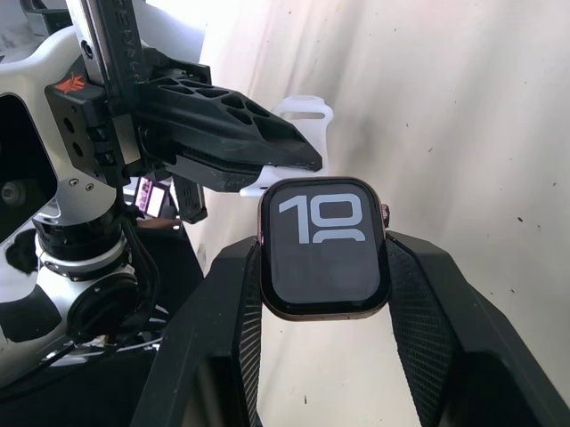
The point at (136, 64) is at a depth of 4.7 inches.
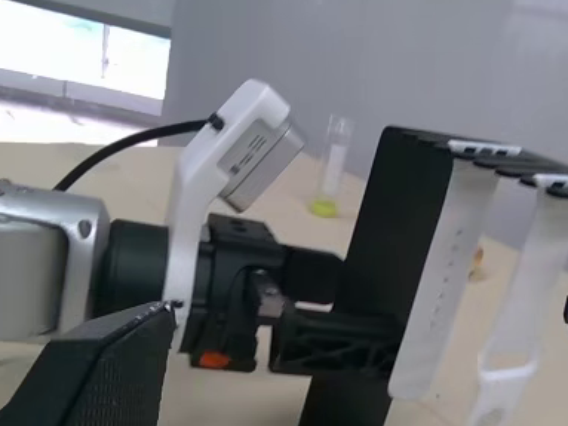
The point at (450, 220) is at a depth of 8.1 inches.
